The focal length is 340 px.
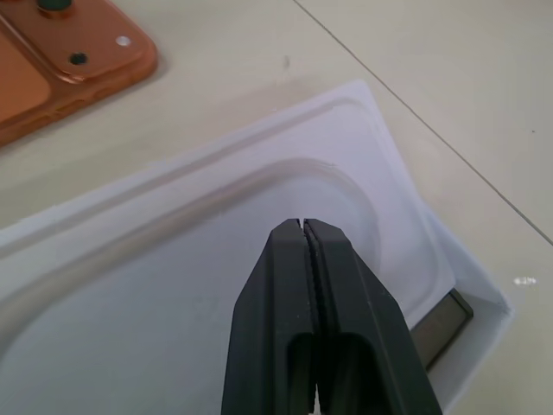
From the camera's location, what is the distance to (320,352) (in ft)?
0.198

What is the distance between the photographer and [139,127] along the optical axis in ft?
0.430

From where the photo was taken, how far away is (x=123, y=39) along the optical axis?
0.487 ft

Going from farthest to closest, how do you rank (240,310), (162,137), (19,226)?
(162,137) → (19,226) → (240,310)

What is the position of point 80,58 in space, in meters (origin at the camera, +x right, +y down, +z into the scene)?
(-0.079, -0.062, 0.140)

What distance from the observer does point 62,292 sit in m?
0.086

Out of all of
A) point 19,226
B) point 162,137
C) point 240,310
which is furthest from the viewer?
point 162,137

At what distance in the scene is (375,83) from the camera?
18.1cm

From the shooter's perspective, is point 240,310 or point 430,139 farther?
point 430,139

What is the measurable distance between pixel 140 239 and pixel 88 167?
41 mm

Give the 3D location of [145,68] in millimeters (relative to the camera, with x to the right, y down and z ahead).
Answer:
(-55, -60, 146)

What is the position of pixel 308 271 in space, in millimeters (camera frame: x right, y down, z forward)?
(8, 13, 72)

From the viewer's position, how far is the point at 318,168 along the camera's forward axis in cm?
12.4

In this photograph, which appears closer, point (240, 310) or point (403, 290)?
point (240, 310)

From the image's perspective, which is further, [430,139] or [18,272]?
[430,139]

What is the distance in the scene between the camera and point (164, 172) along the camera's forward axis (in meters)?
0.112

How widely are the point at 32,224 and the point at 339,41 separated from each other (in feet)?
0.573

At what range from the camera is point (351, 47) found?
0.629 feet

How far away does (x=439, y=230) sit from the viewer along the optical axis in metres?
0.130

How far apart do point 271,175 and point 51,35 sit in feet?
0.371

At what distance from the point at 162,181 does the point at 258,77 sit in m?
0.075

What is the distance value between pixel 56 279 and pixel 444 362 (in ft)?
0.393

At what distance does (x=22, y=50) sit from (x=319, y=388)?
163 mm
